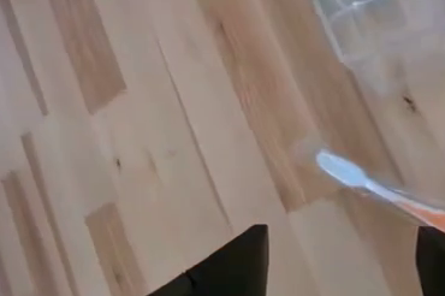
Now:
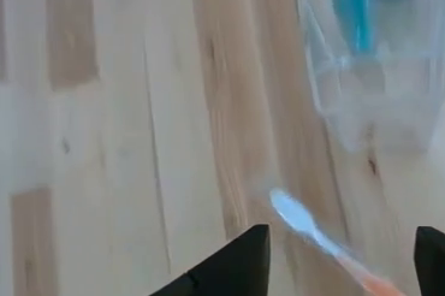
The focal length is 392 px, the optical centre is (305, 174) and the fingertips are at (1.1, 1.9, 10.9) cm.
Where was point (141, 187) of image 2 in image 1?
[194, 182]
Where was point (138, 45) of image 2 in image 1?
[153, 45]
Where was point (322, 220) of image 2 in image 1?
[372, 169]
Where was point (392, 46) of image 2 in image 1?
out of view
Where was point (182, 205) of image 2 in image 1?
[236, 189]
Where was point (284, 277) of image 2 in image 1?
[346, 229]
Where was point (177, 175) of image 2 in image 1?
[223, 162]
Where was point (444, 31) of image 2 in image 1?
out of view
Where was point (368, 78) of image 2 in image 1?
[382, 13]
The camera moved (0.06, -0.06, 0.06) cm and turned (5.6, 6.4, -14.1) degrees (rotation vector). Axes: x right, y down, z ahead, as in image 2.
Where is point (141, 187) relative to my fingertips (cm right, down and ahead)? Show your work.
Match in image 1: (194, 182)
Lens distortion: small
With the camera's turn undone = (194, 182) rotated by (-5.6, -6.4, 14.1) degrees = (142, 187)
Disparity in x = 142 - 141 = 1 px, too small to triangulate
Estimated depth ≈ 27.9 cm
Right of the camera = (x - centre x) · depth / focal length = (141 - 305) · 27.9 / 392 = -11.7 cm
Down from the camera = (y - centre y) · depth / focal length = (187 - 174) · 27.9 / 392 = 0.9 cm
From the fingertips = (right, down, depth) - fingertips = (-11.7, 0.9, 27.9) - (1.1, 1.9, 10.9) = (-12.8, -1.0, 17.0) cm
Would closing now pinch that exact spot? no
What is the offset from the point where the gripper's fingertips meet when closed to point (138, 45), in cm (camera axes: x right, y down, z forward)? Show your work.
Match in image 1: (153, 45)
Lens distortion: small
With the camera's turn undone = (153, 45) rotated by (-5.6, -6.4, 14.1) degrees = (139, 43)
Disparity in y = 43 - 45 = -2 px, too small to triangulate
Estimated depth ≈ 29.9 cm
Right of the camera ≈ -12.8 cm
Down from the camera ≈ -10.0 cm
From the fingertips = (right, down, depth) - fingertips = (-12.8, -10.0, 29.9) - (1.1, 1.9, 10.9) = (-13.9, -11.9, 19.0) cm
Would closing now pinch that exact spot? no
